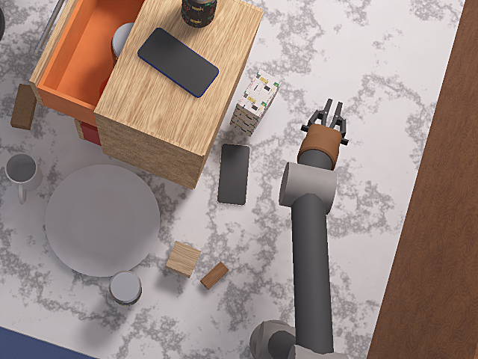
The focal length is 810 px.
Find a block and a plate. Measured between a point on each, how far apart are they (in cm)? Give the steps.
Block: pixel (214, 275), depth: about 176.3 cm
Plate: pixel (102, 220), depth: about 177.9 cm
Difference in the image plane: about 27.4 cm
Depth difference = 177.9 - 176.3 = 1.6 cm
Distance = sqrt(difference in the image plane^2 + depth difference^2) = sqrt(27.4^2 + 1.6^2) = 27.4 cm
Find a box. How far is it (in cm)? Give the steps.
Location: (24, 108)
Edge pixels: (14, 104), (34, 109)
Span in the image = sqrt((34 - 14)^2 + (109 - 104)^2) = 21 px
Physical span: about 4.6 cm
Distance from the camera = focal length * physical span / span in the image = 810 * 4.6 / 21 = 177.4 cm
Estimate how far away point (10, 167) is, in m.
1.733
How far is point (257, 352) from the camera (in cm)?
166.9
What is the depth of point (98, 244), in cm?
176.7
